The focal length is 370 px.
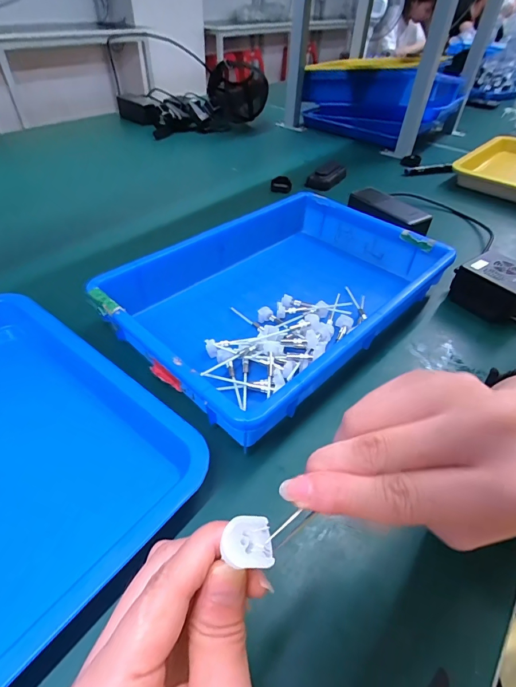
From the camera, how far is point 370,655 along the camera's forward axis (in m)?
0.221

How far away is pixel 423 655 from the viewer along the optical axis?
221 millimetres

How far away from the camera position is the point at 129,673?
11.2 cm

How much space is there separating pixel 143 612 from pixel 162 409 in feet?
0.629

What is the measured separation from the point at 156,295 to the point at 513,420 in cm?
37.2

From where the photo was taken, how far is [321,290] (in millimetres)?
481

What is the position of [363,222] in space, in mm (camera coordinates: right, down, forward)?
(144, -166, 511)

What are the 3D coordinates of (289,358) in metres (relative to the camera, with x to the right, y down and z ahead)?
(0.031, 0.015, 0.363)

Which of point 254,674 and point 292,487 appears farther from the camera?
point 254,674

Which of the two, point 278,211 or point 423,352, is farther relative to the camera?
point 278,211

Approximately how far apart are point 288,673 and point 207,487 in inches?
4.85

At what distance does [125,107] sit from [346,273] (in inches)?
33.27

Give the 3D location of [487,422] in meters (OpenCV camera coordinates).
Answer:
(0.078, 0.027, 0.126)

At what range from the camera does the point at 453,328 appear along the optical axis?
1.477 feet

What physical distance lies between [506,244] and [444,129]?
105.9 cm

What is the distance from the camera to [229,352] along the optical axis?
1.220 feet

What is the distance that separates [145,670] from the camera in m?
0.114

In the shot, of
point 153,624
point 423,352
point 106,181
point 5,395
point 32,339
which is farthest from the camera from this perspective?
point 106,181

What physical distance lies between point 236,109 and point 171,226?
574 mm

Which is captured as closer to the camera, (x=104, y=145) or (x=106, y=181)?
(x=106, y=181)

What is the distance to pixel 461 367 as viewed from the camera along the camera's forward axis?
40.6 centimetres

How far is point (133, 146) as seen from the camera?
33.67 inches

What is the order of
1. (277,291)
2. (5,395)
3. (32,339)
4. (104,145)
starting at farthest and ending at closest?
(104,145), (277,291), (32,339), (5,395)
